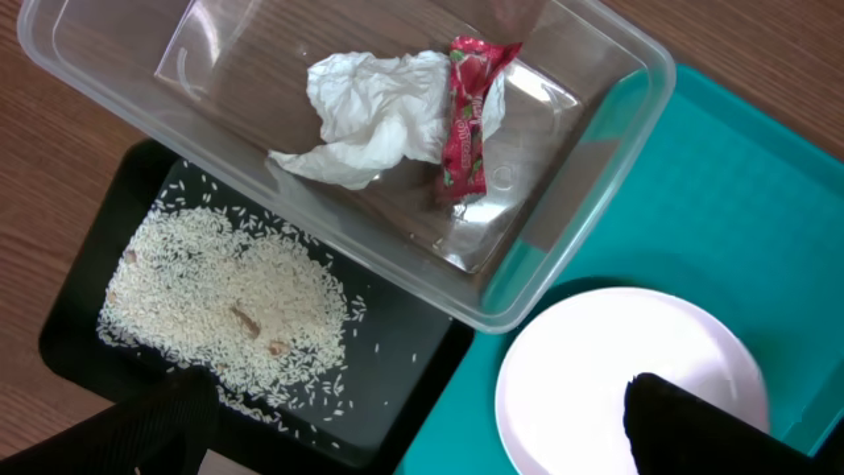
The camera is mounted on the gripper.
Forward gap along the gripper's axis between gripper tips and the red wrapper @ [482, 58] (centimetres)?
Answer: 25
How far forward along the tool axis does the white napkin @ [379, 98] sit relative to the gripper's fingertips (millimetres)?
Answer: 221
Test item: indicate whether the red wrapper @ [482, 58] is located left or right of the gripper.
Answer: right
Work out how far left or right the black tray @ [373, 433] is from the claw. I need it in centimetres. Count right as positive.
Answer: -4
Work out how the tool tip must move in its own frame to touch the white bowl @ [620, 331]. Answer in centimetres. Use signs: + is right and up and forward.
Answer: [+16, -15, +20]
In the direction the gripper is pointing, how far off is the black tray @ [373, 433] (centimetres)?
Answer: 18
